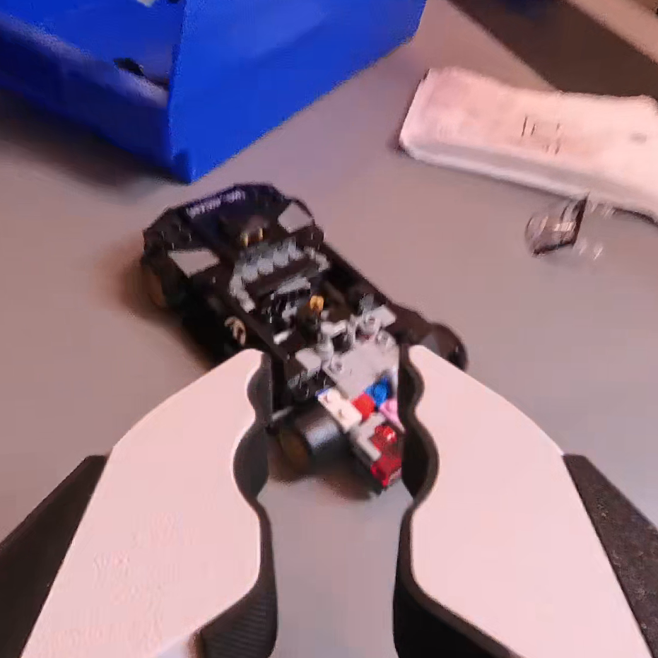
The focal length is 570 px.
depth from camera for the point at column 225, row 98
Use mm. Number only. 297
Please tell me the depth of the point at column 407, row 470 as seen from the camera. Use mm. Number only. 105
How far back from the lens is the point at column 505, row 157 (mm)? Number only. 347
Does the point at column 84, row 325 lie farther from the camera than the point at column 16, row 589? yes
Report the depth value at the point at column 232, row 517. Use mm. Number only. 79
